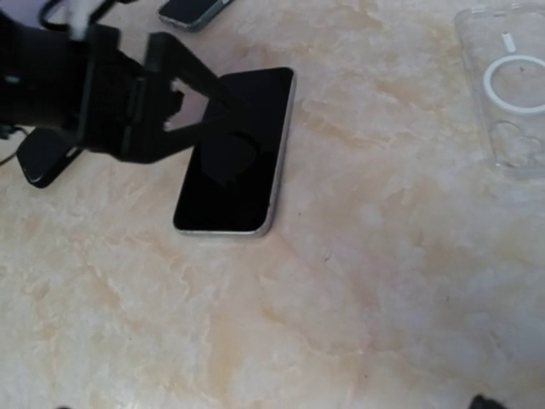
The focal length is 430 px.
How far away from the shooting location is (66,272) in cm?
32.3

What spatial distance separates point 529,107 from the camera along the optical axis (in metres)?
0.26

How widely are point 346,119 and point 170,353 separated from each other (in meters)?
0.20

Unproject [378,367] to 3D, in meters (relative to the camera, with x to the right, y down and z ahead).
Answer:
(0.059, 0.087, 0.219)

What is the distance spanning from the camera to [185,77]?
8.59 inches

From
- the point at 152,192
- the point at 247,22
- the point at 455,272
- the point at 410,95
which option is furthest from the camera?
the point at 247,22

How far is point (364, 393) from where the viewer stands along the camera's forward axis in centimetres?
21.6

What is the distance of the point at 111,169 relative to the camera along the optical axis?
35.8cm

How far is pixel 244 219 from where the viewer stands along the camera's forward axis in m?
0.28

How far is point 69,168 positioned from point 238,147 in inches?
6.97

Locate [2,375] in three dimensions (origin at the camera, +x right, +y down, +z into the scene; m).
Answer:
(-0.210, 0.135, 0.297)

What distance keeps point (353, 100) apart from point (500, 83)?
10.5 cm

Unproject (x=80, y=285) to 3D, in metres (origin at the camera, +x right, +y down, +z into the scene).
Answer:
(-0.143, 0.062, 0.312)

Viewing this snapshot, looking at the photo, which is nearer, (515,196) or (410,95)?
(515,196)

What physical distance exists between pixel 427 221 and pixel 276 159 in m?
0.11

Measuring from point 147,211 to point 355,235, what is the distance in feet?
0.52

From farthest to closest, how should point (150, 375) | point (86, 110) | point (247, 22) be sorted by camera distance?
1. point (247, 22)
2. point (150, 375)
3. point (86, 110)

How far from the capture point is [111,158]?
14.40 inches

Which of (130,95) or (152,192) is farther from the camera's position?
(152,192)

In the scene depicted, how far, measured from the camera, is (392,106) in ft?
0.96

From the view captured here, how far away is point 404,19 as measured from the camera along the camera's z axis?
0.33m

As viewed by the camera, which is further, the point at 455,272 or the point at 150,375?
the point at 150,375

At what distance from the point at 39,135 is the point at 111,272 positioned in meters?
0.19
